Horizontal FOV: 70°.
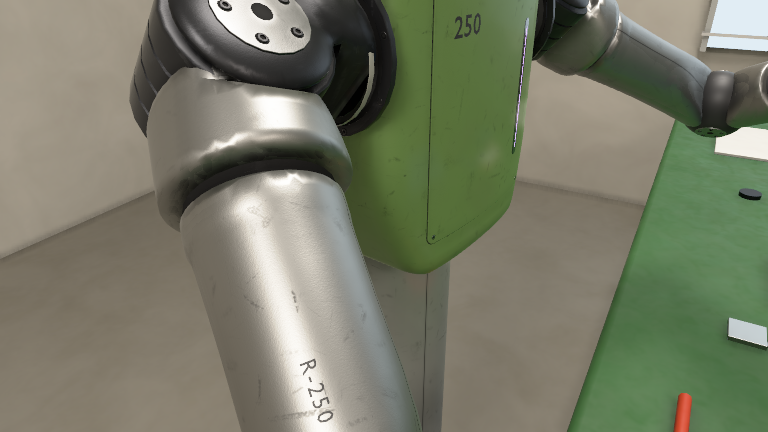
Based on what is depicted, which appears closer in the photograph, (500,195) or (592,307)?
(500,195)

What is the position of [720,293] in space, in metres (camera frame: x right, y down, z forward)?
(0.561, 0.129, 0.909)

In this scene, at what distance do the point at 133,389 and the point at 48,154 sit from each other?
1.428 meters

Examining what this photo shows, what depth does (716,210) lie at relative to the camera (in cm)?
117.7

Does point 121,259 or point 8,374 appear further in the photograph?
point 121,259

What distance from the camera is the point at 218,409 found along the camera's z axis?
1708mm

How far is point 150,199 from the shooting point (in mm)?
3078

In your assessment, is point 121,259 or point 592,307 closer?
point 592,307

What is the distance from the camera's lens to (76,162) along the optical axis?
274.0 centimetres

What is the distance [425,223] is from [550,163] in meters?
2.812

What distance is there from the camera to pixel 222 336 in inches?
9.91

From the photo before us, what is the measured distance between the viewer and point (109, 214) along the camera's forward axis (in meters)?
2.917

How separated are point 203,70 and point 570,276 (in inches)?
89.60

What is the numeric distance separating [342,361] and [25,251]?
2.890 m

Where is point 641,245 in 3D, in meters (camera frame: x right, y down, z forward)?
(0.496, 0.057, 1.050)

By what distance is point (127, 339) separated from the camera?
201.0 cm

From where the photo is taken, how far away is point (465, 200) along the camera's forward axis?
1.656ft

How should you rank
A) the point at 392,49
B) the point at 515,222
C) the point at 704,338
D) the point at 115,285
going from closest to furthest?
the point at 392,49 → the point at 704,338 → the point at 115,285 → the point at 515,222

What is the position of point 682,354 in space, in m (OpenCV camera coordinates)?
(0.426, 0.198, 0.779)

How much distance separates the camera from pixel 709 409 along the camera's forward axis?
68.9cm

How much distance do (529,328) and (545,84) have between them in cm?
148.8

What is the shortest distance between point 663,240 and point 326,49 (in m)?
0.950

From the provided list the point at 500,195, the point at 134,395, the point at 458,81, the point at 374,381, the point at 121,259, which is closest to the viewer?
the point at 374,381
